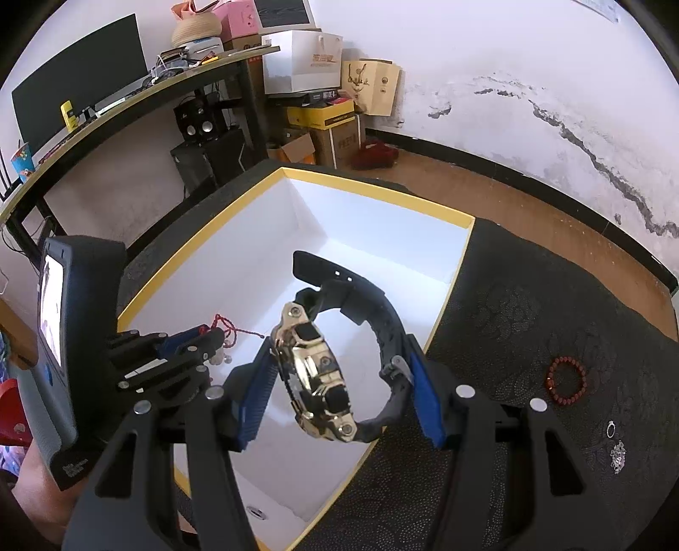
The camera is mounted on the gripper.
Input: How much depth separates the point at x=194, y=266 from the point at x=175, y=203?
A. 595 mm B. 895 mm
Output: B
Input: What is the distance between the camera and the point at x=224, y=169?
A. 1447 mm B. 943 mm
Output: B
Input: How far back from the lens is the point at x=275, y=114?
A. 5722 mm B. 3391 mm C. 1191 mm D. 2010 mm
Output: C
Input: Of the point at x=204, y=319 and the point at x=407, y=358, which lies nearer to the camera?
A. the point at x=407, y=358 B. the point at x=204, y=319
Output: A
